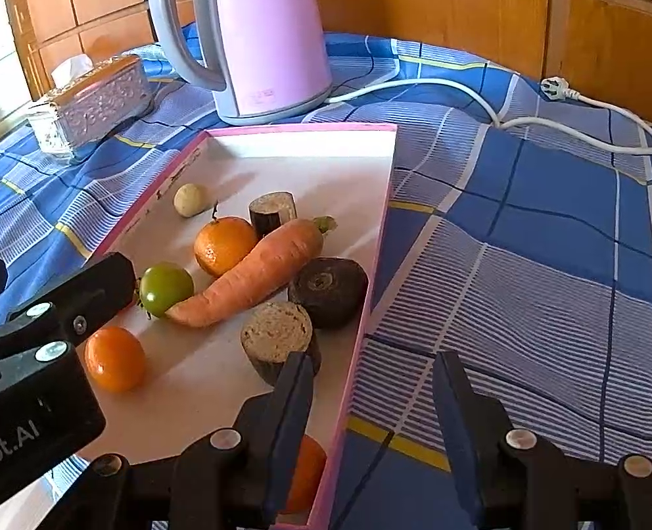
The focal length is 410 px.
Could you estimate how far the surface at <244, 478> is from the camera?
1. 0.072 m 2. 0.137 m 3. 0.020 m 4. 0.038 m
1
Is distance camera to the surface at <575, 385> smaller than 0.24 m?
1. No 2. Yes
2
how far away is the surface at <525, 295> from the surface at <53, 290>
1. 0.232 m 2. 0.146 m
1
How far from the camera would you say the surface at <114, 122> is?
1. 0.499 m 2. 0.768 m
1
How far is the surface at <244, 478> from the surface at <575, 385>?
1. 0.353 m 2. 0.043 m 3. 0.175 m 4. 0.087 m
3
